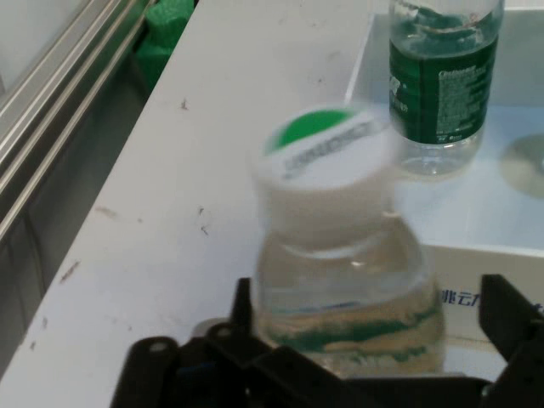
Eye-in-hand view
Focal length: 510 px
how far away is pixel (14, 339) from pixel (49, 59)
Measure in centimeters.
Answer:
33.2
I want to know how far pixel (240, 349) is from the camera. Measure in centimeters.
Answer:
12.3
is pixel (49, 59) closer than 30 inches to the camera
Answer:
yes
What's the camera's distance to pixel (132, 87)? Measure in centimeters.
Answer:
85.0
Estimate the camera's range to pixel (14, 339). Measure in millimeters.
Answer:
617
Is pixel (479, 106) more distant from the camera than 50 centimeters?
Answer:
no
